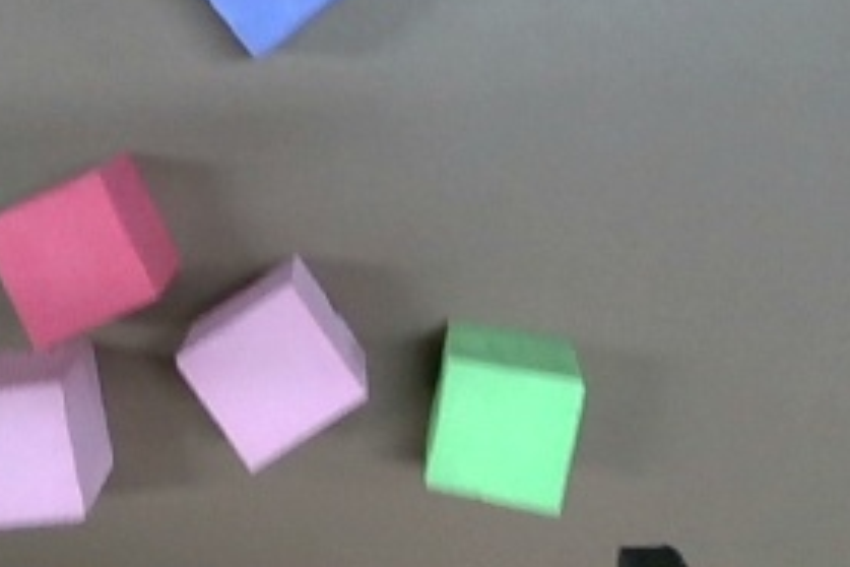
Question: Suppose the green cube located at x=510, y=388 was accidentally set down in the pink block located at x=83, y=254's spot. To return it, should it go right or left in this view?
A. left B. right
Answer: B.

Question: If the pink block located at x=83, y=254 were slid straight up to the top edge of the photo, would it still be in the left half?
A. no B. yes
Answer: B.

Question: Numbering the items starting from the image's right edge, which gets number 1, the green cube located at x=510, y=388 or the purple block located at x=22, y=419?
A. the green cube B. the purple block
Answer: A.

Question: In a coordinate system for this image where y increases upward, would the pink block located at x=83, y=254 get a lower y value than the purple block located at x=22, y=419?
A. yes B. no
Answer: B.

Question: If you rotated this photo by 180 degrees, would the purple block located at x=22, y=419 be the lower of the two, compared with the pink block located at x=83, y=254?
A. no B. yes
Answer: A.

